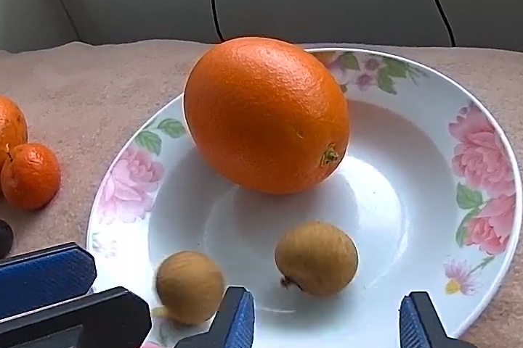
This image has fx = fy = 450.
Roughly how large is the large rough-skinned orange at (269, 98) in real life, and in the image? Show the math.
True size ≈ 6.1 cm
Opposite edges: (251, 189), (281, 42)
Apparent size = √((281 − 251)² + (189 − 42)²) = 150 px
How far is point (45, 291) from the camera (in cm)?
12.2
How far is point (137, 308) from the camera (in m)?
0.107
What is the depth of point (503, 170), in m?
0.163
